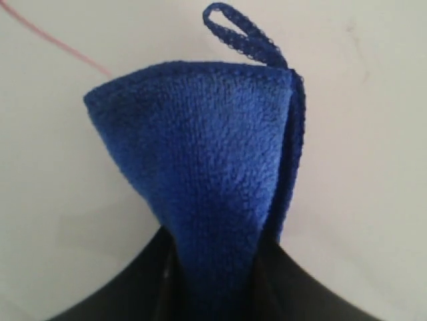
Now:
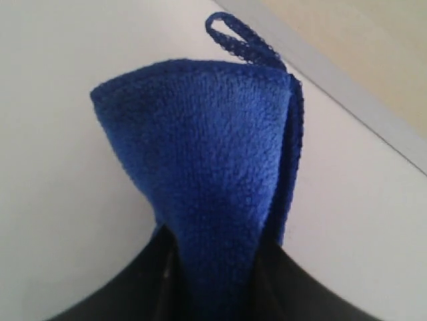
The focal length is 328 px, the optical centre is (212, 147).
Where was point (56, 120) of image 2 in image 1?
out of view
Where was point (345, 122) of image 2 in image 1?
out of view
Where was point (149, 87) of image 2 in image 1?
moved
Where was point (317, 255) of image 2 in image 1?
out of view
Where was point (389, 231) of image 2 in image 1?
out of view
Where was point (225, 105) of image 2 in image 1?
moved
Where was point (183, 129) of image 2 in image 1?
moved
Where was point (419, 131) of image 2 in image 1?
out of view
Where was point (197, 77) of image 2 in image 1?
moved
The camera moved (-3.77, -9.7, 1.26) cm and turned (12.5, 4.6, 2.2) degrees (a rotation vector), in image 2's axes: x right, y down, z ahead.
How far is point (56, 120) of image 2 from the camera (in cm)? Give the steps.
In image 1: out of view, so can't triangulate
Depth by eye ≈ 14.1 cm
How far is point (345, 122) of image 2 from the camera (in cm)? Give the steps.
In image 1: out of view, so can't triangulate
Depth by eye ≈ 16.3 cm
